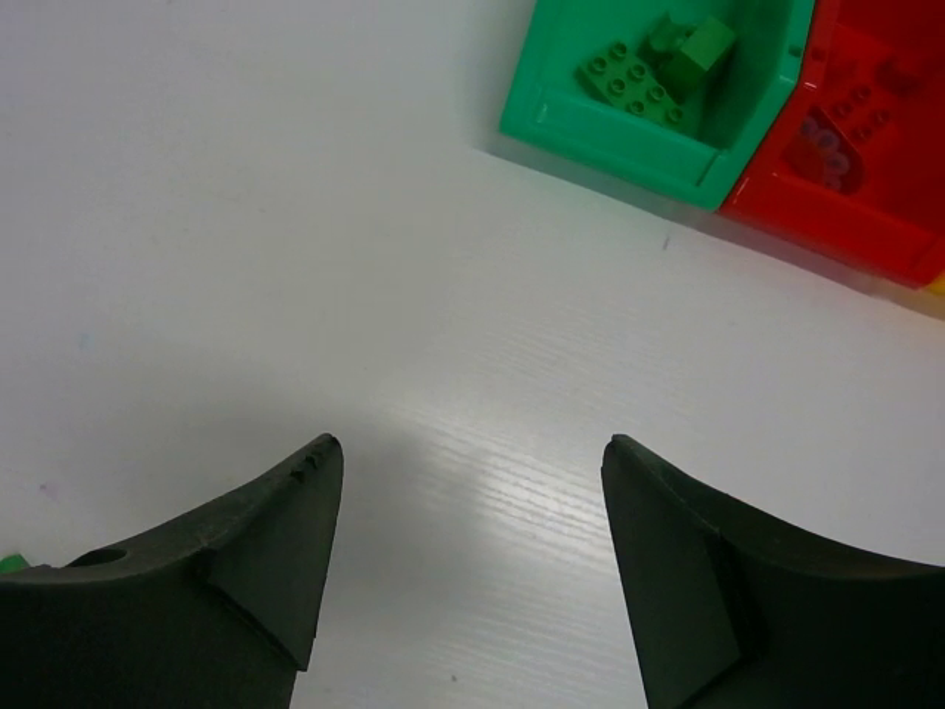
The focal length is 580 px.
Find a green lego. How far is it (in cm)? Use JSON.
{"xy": [706, 48], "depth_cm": 30.6}
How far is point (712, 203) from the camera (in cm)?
29.5
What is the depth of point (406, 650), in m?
0.261
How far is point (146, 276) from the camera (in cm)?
27.6
